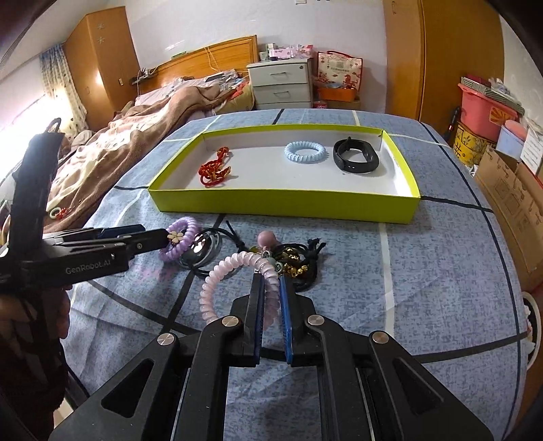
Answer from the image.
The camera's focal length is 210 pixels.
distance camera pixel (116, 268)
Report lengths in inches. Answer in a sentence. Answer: From where the picture was taken, pixel (116, 268) is about 4.2 inches away.
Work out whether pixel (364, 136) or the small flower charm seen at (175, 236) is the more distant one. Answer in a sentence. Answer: Ranking pixel (364, 136) and the small flower charm seen at (175, 236) by depth, the farther comes out as pixel (364, 136).
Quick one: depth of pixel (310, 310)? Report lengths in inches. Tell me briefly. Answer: Pixel (310, 310) lies at roughly 3.3 inches from the camera.
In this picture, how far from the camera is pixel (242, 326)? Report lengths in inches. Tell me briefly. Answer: The camera is separated from pixel (242, 326) by 2.9 inches.
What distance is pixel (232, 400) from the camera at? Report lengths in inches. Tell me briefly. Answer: Pixel (232, 400) is at a depth of 3.7 inches.
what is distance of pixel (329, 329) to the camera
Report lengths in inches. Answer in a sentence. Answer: In this image, the depth of pixel (329, 329) is roughly 2.7 inches.
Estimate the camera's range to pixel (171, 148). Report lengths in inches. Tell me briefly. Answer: Measured from the camera, pixel (171, 148) is 14.2 inches away.
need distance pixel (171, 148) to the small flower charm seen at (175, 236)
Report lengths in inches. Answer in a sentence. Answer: The straight-line distance between pixel (171, 148) and the small flower charm seen at (175, 236) is 10.5 inches.
